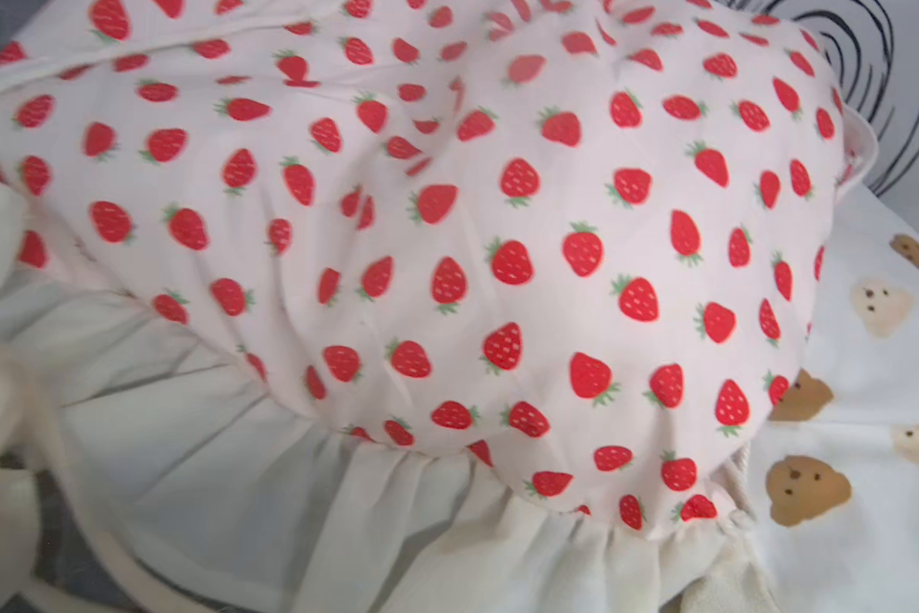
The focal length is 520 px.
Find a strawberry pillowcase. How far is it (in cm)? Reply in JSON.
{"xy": [464, 188], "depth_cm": 20.3}
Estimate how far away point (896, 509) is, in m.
0.249
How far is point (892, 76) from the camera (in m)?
0.510
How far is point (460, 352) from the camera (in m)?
0.207
